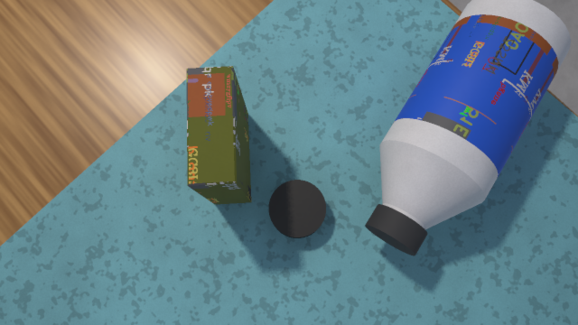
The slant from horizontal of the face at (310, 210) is 0°.
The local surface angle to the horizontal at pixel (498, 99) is 11°.
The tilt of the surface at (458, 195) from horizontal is 47°.
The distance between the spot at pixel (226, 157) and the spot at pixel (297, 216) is 7 centimetres.
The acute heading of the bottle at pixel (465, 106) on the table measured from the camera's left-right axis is 57°.
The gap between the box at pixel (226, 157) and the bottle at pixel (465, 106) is 7 centimetres.
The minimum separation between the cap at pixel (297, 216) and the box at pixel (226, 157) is 1 centimetre.
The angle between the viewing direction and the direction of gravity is 12°.
